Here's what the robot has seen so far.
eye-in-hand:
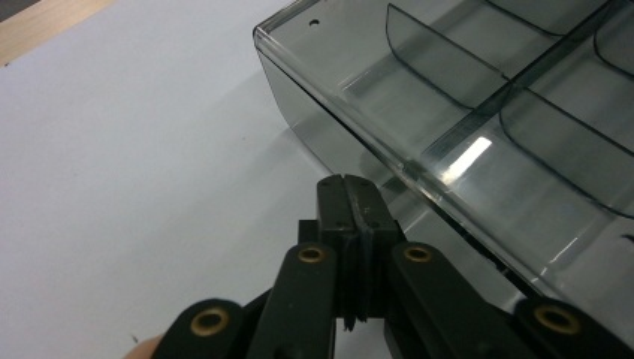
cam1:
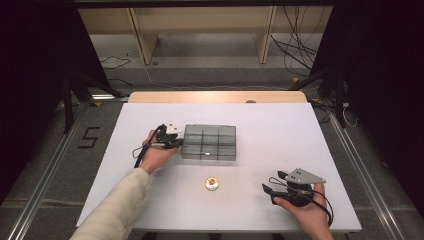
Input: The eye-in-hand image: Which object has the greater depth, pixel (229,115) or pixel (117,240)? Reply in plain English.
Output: Pixel (229,115) is more distant.
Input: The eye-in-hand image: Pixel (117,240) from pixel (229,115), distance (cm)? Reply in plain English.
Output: Just about 7.2 centimeters.
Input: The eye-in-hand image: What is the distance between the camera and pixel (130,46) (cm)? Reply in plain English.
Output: 18.7 centimeters from the camera.
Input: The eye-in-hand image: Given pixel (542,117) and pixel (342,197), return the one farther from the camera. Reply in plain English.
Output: It would be pixel (542,117).
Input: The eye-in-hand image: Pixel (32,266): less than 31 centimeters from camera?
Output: Yes
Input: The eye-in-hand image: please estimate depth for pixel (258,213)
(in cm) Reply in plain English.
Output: Looks like 13.0 centimeters.
